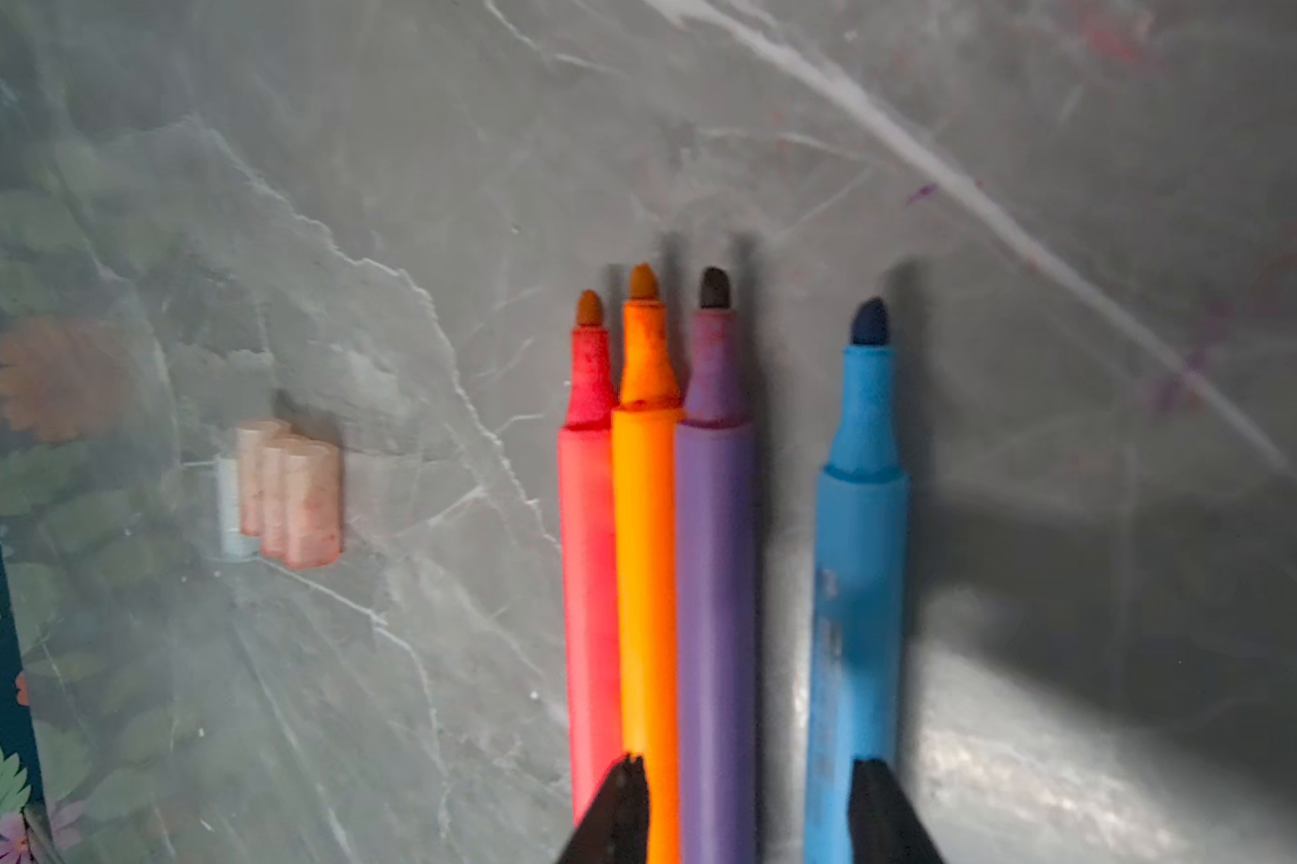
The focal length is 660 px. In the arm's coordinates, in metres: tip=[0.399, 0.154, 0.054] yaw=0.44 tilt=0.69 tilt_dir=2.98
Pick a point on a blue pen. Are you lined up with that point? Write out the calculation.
Blue pen: pixel (860, 481)
Where the gripper would land if it went straight down: (810, 718)
Offset right in the picture ≈ 0.009 m
Offset up in the picture ≈ 0.040 m
Picture right, in the arm's axes = (cos(yaw), sin(yaw)) = (cos(0.44), sin(0.44)) = (0.905, 0.426)
Picture up, in the arm's axes = (-sin(yaw), cos(yaw)) = (-0.426, 0.905)
Move = offset right · picture right + offset up · picture up = 0.009 · (0.905, 0.426) + 0.040 · (-0.426, 0.905) = (-0.009, 0.040) m
Target = tip + move = (0.399, 0.154) + (-0.009, 0.040) = (0.390, 0.194) m
Length of the move = √((-0.009)² + 0.040²) = 0.041 m
Lined up (within 0.02 m)? 0.041 ≥ 0.02, so no
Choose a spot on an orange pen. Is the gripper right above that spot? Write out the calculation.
Orange pen: pixel (649, 412)
Where the gripper would land if it went straight down: (810, 718)
Offset right in the picture ≈ -0.034 m
Offset up in the picture ≈ 0.047 m
Picture right, in the arm's axes = (cos(yaw), sin(yaw)) = (cos(0.44), sin(0.44)) = (0.905, 0.426)
Picture up, in the arm's axes = (-sin(yaw), cos(yaw)) = (-0.426, 0.905)
Move = offset right · picture right + offset up · picture up = -0.034 · (0.905, 0.426) + 0.047 · (-0.426, 0.905) = (-0.051, 0.028) m
Target = tip + move = (0.399, 0.154) + (-0.051, 0.028) = (0.348, 0.182) m
Length of the move = √((-0.051)² + 0.028²) = 0.058 m
Lined up (within 0.02 m)? 0.058 ≥ 0.02, so no
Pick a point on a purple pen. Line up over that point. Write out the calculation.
Purple pen: pixel (715, 432)
Where the gripper would land if it went straight down: (810, 718)
Offset right in the picture ≈ -0.019 m
Offset up in the picture ≈ 0.045 m
Picture right, in the arm's axes = (cos(yaw), sin(yaw)) = (cos(0.44), sin(0.44)) = (0.905, 0.426)
Picture up, in the arm's axes = (-sin(yaw), cos(yaw)) = (-0.426, 0.905)
Move = offset right · picture right + offset up · picture up = -0.019 · (0.905, 0.426) + 0.045 · (-0.426, 0.905) = (-0.036, 0.033) m
Target = tip + move = (0.399, 0.154) + (-0.036, 0.033) = (0.363, 0.187) m
Length of the move = √((-0.036)² + 0.033²) = 0.049 m
Lined up before moving (within 0.02 m)? 0.049 ≥ 0.02, so no
